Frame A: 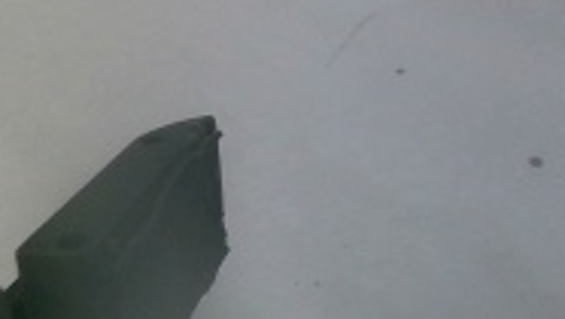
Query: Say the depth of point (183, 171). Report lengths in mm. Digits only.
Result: 84
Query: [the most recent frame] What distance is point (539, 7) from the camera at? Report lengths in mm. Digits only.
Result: 180
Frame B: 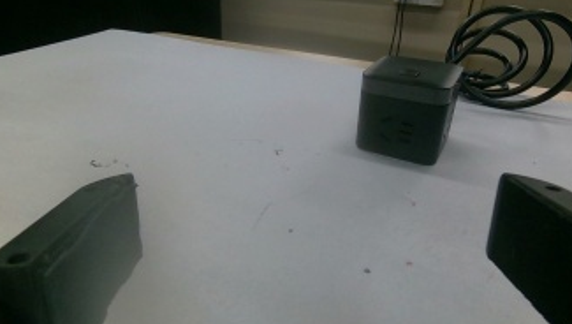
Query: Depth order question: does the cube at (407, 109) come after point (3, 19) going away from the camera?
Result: no
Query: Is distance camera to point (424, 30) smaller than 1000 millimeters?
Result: no
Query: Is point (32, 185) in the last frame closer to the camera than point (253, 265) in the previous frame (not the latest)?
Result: no
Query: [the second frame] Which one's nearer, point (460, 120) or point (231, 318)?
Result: point (231, 318)
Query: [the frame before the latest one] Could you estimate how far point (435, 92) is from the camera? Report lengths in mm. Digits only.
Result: 167
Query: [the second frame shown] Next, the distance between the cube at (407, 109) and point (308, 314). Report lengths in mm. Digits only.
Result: 153
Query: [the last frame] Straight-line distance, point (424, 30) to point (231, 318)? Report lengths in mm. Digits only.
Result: 1491
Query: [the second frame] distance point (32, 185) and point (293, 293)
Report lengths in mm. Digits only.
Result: 189
